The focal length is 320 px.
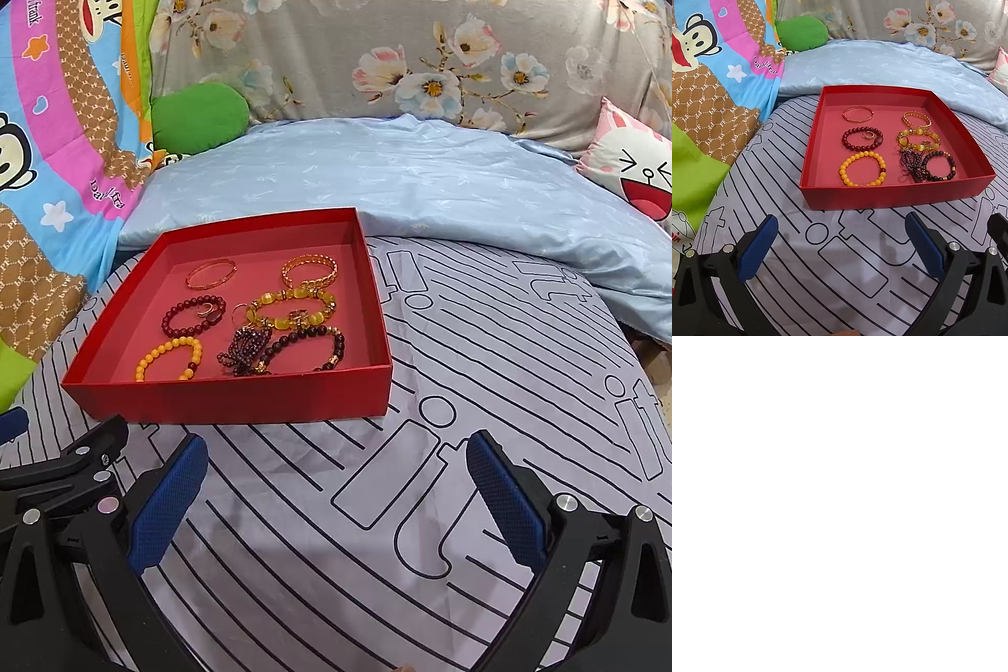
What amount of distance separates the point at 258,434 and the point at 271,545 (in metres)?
0.074

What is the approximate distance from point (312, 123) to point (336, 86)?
156 mm

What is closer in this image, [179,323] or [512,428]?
[512,428]

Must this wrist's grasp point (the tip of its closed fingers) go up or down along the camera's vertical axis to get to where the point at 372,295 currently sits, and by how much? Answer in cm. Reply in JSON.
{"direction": "up", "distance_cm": 7.1}

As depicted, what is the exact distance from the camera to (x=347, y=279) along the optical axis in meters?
0.318

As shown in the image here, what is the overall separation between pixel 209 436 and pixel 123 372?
0.392 ft

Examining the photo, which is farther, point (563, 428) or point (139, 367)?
point (139, 367)

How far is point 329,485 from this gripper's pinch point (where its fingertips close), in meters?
0.065

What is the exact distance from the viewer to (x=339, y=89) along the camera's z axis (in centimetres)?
82.8

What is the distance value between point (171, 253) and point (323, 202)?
20.7cm

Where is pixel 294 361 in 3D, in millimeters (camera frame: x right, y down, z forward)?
(-31, 19, 242)

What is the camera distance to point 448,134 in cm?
76.3

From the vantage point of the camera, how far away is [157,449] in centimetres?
19.1

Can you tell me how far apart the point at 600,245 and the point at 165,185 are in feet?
2.541

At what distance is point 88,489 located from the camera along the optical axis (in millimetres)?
76

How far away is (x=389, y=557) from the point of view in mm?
140

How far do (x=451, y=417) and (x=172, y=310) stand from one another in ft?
0.895

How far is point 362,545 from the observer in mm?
146

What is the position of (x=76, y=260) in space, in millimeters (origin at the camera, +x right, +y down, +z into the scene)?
(-397, -121, 362)

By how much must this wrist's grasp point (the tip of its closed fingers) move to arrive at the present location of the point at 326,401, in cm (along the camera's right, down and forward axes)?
(-0.7, -0.3, 5.9)

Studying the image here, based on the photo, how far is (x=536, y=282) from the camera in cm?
30.8

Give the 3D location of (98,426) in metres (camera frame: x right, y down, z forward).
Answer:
(-0.115, 0.042, 0.119)

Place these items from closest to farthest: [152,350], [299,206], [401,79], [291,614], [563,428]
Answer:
1. [291,614]
2. [563,428]
3. [152,350]
4. [299,206]
5. [401,79]

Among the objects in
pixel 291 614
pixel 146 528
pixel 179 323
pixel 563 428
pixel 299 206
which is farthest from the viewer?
pixel 299 206

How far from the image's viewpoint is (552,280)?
31.4cm

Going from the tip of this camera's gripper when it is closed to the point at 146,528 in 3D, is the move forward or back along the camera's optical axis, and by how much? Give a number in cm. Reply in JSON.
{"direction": "back", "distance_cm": 6.7}

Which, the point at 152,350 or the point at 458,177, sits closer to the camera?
the point at 152,350
